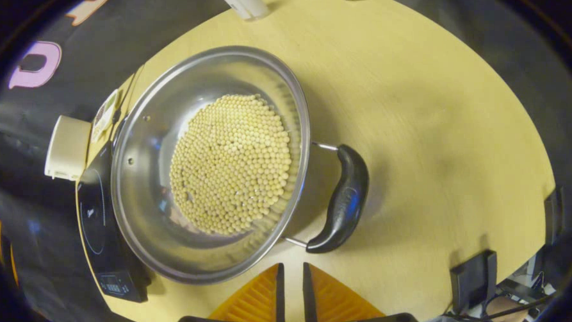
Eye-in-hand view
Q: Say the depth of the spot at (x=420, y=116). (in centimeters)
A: 18.1 centimeters
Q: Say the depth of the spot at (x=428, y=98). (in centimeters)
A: 18.1 centimeters
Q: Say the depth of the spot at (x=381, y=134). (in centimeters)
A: 19.0 centimeters
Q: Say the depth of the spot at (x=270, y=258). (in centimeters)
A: 19.1 centimeters
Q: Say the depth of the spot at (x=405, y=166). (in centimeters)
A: 17.3 centimeters
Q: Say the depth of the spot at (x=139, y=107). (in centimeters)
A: 21.1 centimeters
